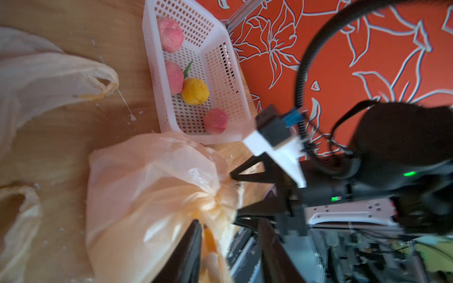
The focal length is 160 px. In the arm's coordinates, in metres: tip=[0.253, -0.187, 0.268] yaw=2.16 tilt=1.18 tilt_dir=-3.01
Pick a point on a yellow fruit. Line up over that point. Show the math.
Yellow fruit: at (195, 91)
Spot straight below the gripper: (109, 229)
Offset right in the picture ~ 0.075 m
Offset up in the picture ~ 0.274 m
Picture right, in the arm's axes = (cos(yaw), sin(yaw)) = (cos(2.16), sin(2.16)) = (-0.556, 0.831)
Picture up, in the arm's axes = (-sin(yaw), cos(yaw)) = (-0.831, -0.556)
Move = offset right * picture right + offset up * picture up = 0.075 * (-0.556, 0.831) + 0.274 * (-0.831, -0.556) = (-0.269, -0.090) m
Target = tip + move = (0.253, -0.187) + (-0.269, -0.090) = (-0.016, -0.277) m
Distance to move = sqrt((-0.269)**2 + (-0.090)**2) = 0.284 m
Lined up before moving (within 0.02 m)? 0.284 >= 0.02, so no
